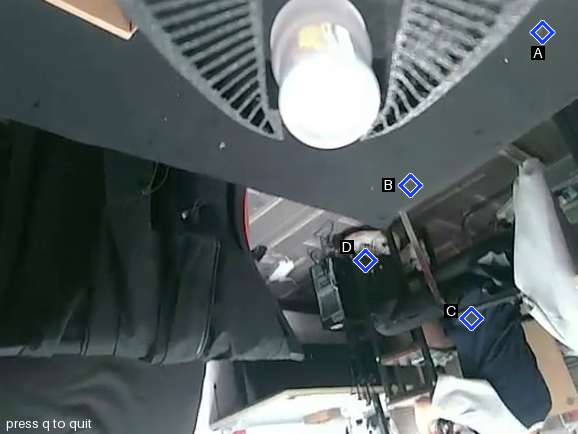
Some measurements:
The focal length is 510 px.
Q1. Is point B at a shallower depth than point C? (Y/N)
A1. Y

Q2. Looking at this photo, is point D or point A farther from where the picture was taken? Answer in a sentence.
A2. Of the pair point D and point A, the one farther out is point D.

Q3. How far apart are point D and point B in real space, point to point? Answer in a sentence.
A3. A straight line from point D to point B would be 49.5 inches long.

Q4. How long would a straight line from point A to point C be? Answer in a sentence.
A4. Point A and point C are 52.1 inches apart.

